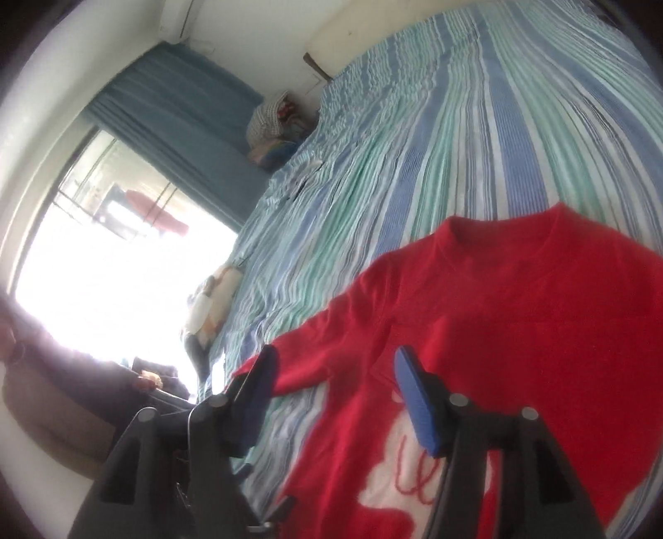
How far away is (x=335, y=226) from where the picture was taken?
0.508 meters

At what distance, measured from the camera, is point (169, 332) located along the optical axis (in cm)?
213.2

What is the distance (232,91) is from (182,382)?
9.159 feet

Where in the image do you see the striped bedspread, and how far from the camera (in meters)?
(435, 145), 0.385 meters

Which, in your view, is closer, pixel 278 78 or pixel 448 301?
pixel 448 301

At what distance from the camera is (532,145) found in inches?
8.37

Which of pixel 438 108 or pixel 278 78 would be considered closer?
pixel 438 108

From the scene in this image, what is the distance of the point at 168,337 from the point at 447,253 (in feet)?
8.715

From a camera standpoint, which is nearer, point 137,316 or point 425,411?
point 425,411

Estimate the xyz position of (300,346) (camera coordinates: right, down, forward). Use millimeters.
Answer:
(-51, 95, 382)

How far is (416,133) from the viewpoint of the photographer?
0.467 metres

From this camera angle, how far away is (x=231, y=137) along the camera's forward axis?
179.3 centimetres

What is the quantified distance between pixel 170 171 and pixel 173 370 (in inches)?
76.34

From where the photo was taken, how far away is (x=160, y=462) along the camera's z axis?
48 millimetres

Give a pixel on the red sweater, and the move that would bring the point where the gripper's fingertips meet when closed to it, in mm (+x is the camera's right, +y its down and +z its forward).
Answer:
(518,311), offset (154, -13, 43)

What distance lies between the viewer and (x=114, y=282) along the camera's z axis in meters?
1.717

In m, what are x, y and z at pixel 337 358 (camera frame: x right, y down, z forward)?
(0.005, 0.091, 0.303)

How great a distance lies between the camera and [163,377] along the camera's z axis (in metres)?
2.068

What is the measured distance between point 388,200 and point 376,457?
0.374 m
